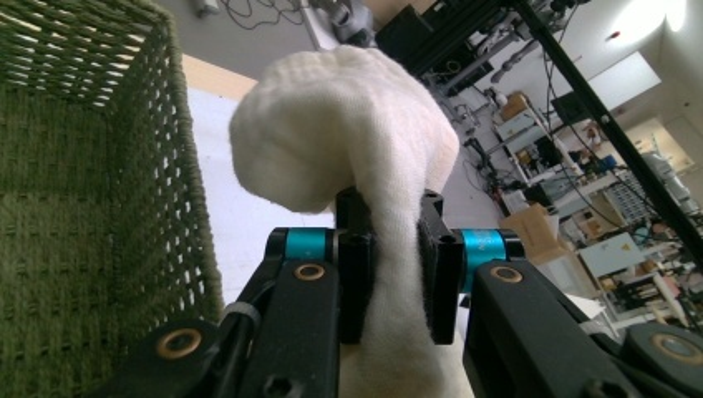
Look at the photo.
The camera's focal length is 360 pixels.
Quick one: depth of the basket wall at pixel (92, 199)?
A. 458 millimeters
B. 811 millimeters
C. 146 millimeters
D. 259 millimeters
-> D
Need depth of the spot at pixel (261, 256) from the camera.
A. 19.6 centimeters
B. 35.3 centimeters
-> B
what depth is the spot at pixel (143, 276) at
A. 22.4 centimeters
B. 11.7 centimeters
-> A
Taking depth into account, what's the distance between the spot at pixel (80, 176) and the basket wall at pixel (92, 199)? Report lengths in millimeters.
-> 19 millimeters.
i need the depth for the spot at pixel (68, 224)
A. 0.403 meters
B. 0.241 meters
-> B
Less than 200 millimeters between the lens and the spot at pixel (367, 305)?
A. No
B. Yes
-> B
